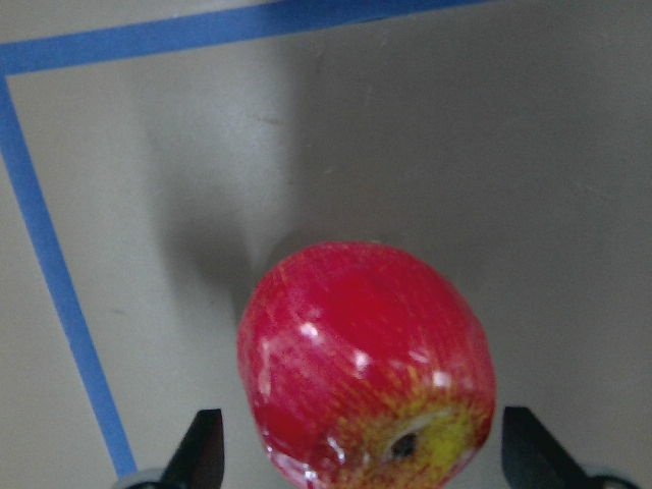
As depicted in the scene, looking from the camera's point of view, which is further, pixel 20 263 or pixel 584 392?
pixel 584 392

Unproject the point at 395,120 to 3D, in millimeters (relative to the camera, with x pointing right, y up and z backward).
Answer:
(23, 43, -164)

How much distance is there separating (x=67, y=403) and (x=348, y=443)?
5.18 inches

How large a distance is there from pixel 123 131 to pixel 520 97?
0.450ft

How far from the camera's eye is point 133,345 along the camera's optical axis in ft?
0.620

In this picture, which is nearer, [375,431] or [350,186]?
[375,431]

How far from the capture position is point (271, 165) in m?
0.168

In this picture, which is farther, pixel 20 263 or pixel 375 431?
pixel 20 263

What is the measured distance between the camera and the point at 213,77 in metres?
0.158

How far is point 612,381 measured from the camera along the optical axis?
0.200 meters

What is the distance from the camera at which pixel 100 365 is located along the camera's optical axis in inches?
7.53

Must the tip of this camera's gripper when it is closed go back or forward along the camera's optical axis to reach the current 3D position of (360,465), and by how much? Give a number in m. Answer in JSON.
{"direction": "back", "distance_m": 0.023}

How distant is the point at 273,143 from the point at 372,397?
91 millimetres

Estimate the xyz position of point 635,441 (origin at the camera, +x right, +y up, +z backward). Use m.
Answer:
(0.137, -0.089, -0.210)

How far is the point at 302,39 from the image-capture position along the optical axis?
0.155 meters

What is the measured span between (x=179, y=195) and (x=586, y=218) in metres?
0.151

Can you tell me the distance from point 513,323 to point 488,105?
8.7 centimetres

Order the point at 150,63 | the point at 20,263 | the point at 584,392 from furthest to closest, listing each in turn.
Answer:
the point at 584,392
the point at 20,263
the point at 150,63

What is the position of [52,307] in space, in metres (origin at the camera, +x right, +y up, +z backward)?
(-0.108, -0.025, -0.183)

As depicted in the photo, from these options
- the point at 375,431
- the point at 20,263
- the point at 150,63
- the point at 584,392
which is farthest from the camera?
the point at 584,392

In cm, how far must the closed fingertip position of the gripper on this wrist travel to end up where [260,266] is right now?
6.6

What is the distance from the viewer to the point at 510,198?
0.570ft

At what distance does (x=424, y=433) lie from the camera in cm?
13.9

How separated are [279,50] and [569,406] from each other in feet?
0.614

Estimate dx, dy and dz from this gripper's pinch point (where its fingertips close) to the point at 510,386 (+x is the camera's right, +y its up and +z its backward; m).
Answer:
(0.065, -0.002, -0.039)

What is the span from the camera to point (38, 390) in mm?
194

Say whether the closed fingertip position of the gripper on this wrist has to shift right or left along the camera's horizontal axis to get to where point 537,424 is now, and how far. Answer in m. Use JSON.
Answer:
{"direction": "right", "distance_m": 0.046}
